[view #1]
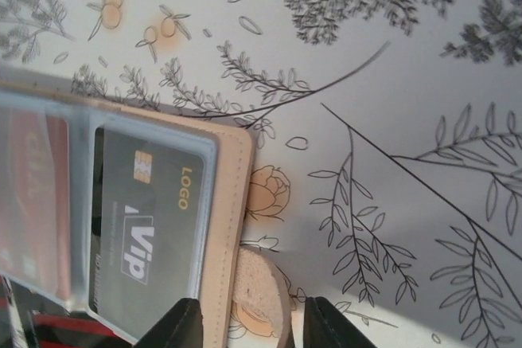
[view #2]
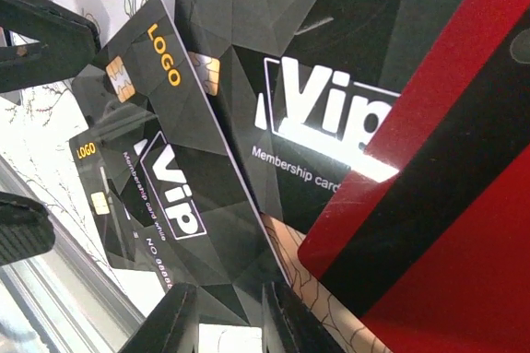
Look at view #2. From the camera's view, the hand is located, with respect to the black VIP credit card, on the right.
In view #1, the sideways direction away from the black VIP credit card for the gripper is right.
